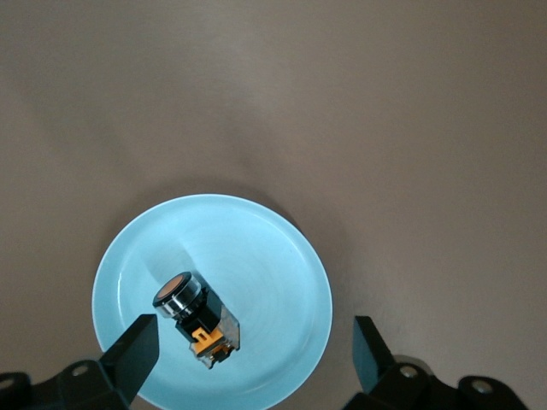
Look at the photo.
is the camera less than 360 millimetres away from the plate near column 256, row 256 Yes.
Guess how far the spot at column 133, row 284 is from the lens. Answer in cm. 26.7
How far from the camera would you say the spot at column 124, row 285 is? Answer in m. 0.265
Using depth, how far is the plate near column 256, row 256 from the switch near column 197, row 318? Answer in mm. 64
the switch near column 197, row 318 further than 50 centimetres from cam No.
